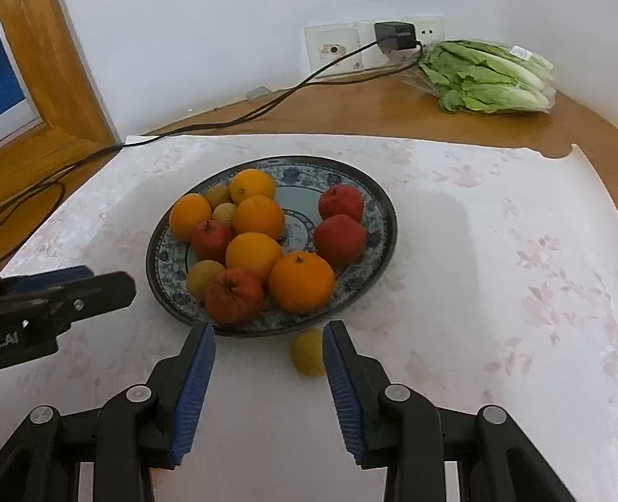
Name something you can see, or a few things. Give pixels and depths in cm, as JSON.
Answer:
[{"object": "small yellow fruit", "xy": [307, 352], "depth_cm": 16.0}, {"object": "blue-patterned plate", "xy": [161, 260], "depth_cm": 22.2}, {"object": "red apple", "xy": [235, 295], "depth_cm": 16.3}]

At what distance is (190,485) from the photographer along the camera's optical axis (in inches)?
5.06

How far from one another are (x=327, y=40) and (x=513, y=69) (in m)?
0.285

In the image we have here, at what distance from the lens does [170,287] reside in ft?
0.677

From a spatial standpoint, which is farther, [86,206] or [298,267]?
[86,206]

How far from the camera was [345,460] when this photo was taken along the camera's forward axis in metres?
0.135

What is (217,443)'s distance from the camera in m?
0.145

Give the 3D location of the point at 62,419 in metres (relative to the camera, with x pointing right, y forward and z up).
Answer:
(-0.060, 0.059, -0.043)

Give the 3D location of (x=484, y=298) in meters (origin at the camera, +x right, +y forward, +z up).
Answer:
(0.108, 0.185, -0.029)

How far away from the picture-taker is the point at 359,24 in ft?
1.469

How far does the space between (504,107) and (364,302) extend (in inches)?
13.35

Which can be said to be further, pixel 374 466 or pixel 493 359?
pixel 493 359

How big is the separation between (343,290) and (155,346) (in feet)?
0.397

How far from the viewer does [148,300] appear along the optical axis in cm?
21.5

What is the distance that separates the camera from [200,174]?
329 mm

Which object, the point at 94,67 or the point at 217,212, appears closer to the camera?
the point at 217,212

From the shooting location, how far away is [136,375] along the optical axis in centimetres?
17.4

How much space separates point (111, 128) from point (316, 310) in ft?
1.497
